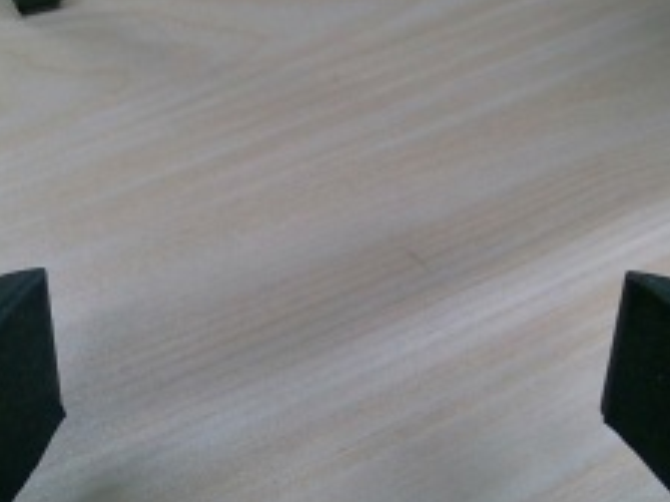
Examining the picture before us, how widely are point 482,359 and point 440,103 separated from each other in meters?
0.072

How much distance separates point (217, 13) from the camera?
180 millimetres

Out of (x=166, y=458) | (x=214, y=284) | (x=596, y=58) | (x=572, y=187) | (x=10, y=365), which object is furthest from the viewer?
(x=596, y=58)

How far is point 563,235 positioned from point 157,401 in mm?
98

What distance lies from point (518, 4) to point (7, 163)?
153 mm

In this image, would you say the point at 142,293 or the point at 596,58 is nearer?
the point at 142,293

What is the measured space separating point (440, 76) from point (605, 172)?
49mm

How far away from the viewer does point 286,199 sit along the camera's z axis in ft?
0.487

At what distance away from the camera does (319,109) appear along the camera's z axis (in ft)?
0.545

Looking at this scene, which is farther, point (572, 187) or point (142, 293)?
point (572, 187)

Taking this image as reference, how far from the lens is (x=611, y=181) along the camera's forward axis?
16.8 centimetres

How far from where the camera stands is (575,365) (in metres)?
0.137

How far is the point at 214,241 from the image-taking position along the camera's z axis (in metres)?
0.139

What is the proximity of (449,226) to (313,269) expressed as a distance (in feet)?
0.112

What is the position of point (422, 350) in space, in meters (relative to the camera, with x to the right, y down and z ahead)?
(0.017, 0.020, 0.133)

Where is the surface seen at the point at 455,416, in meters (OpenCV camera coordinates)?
(0.023, 0.032, 0.126)

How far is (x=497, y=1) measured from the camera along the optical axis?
0.667ft

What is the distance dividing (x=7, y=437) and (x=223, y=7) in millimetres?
140

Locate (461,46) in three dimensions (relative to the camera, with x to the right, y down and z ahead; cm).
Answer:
(3.5, -5.7, 18.9)

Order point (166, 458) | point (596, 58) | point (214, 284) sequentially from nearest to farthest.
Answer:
point (166, 458), point (214, 284), point (596, 58)

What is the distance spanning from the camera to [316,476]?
115 mm

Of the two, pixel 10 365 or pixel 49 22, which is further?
pixel 49 22

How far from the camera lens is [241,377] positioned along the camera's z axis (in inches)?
4.83
